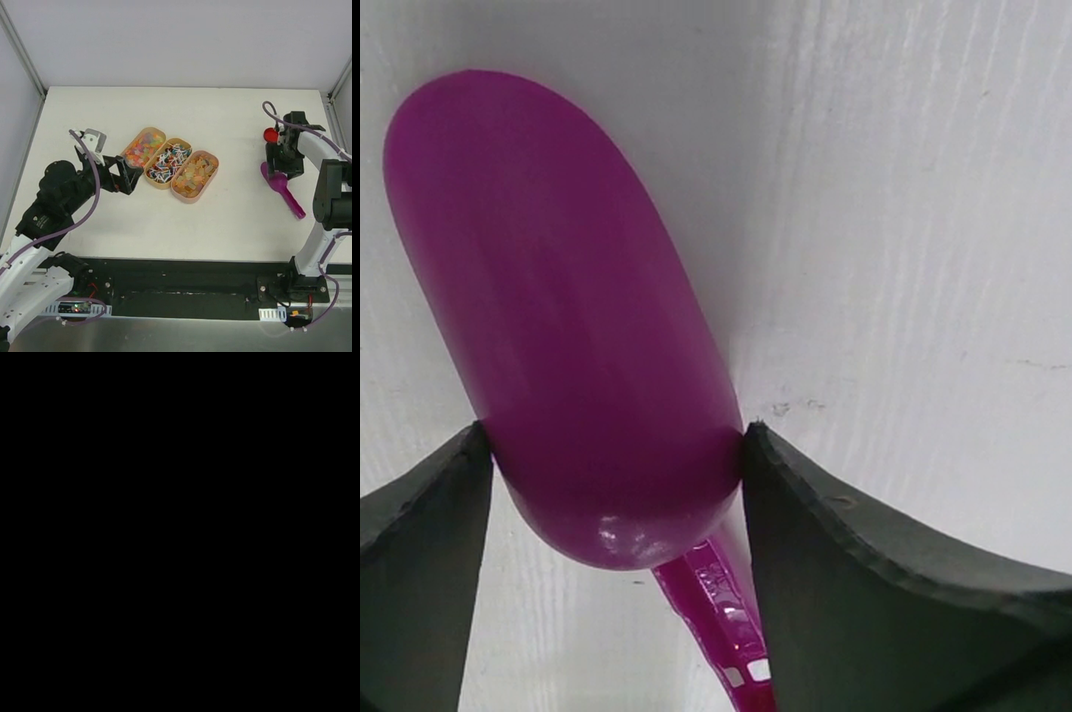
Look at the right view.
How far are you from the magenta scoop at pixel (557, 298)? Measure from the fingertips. about 4.1 centimetres
